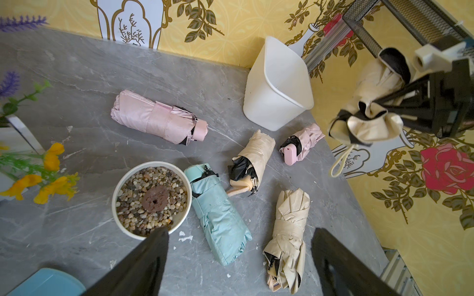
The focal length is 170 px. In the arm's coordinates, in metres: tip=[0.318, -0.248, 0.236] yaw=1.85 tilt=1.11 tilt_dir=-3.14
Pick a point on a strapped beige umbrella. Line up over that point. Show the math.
Strapped beige umbrella: at (285, 250)
Going straight down, the gripper lands at: (169, 249)
Gap right in the picture ≈ 0.201 m
Gap up in the picture ≈ 0.001 m
Picture right, in the arm's axes = (cos(yaw), sin(yaw)) = (cos(1.85), sin(1.85)) = (-0.276, 0.961)
Picture up, in the arm's axes = (-sin(yaw), cos(yaw)) = (-0.961, -0.276)
Move = gap right * picture right + gap up * picture up = 0.201 * (-0.276, 0.961) + 0.001 * (-0.961, -0.276) = (-0.056, 0.193) m
New position = tip + move = (0.318, -0.248) + (-0.056, 0.193) = (0.262, -0.055) m
Distance to move = sqrt((-0.056)^2 + 0.193^2) = 0.201 m
Lined up before moving (within 0.02 m)? 0.201 >= 0.02, so no
